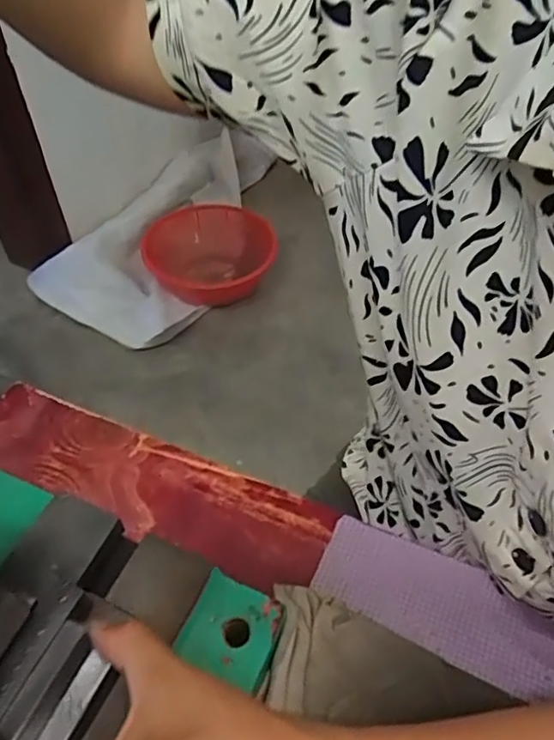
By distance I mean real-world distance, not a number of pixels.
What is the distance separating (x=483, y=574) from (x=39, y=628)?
0.908ft

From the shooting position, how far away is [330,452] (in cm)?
132.2

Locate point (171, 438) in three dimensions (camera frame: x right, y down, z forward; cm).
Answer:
(-24.2, 15.6, 130.6)

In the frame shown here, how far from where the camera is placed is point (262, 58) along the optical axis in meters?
0.280

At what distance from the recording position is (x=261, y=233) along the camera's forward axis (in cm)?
175.0

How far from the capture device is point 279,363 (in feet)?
4.917

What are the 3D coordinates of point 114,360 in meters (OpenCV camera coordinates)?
(-0.421, -0.023, 1.480)

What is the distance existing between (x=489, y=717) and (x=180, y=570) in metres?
0.169

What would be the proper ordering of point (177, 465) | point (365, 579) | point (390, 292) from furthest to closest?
point (177, 465)
point (365, 579)
point (390, 292)

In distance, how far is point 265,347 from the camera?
155.1 centimetres

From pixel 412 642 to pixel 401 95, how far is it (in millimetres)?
308

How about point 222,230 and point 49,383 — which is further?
point 222,230

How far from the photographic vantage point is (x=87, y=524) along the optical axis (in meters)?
0.338

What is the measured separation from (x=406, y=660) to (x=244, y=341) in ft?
4.130

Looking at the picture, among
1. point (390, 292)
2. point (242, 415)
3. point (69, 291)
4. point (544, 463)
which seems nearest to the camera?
point (544, 463)

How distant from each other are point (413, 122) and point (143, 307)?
1.464 metres

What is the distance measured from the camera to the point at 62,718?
0.846 ft

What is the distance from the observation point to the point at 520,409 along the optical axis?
0.264 meters

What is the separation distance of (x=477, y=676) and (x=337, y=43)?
1.168ft

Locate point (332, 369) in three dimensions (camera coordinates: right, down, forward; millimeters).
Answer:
(141, -1, 1461)

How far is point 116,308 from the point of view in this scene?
1.624m

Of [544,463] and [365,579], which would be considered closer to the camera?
[544,463]
